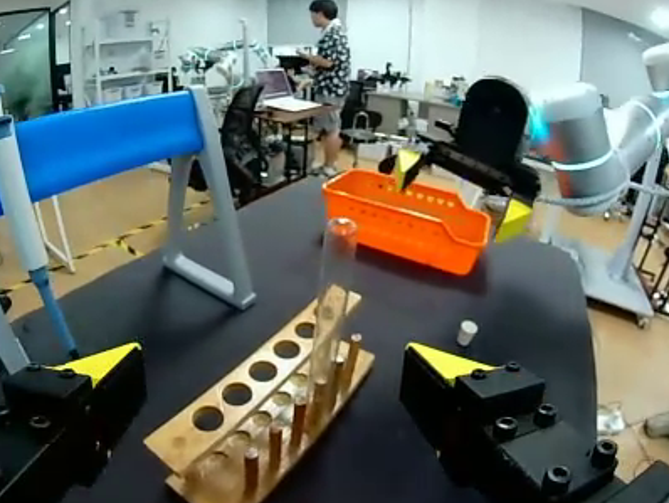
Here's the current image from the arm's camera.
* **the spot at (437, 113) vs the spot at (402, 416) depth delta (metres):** 3.286
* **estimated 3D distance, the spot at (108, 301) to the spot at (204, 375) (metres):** 0.193
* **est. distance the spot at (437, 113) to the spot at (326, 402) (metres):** 3.863
